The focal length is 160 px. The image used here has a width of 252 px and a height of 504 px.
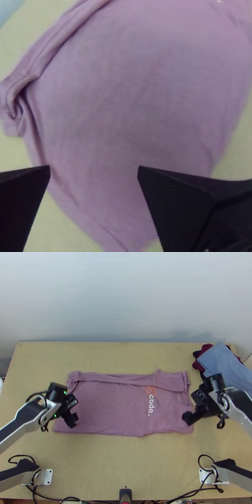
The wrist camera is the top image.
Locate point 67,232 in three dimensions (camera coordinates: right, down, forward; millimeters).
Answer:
(-67, 135, 162)

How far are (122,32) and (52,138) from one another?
0.572 feet

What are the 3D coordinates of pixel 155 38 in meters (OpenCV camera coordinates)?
(0.046, -0.118, 0.194)

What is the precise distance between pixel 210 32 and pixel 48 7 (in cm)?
31.2

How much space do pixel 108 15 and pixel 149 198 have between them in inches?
10.02

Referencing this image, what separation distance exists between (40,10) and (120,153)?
33.6cm

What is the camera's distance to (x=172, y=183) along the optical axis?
0.235 ft

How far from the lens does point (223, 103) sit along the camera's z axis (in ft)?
0.554

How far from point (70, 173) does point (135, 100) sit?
0.374 ft

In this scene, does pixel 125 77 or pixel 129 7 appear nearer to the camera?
pixel 125 77

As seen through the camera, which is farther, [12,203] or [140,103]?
[140,103]

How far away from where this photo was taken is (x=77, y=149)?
180 millimetres

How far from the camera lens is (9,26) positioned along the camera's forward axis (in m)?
0.256

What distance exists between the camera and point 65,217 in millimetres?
166

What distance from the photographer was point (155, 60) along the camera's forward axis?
18.8 centimetres

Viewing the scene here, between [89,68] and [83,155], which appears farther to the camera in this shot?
[89,68]

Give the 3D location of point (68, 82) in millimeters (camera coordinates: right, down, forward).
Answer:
(-74, -58, 198)

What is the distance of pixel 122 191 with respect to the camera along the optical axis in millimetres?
166

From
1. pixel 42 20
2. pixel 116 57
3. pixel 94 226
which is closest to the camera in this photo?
pixel 94 226

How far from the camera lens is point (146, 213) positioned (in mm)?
158

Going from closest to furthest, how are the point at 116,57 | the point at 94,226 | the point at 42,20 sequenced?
the point at 94,226 → the point at 116,57 → the point at 42,20

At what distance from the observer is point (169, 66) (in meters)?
0.185

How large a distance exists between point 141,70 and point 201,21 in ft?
0.459
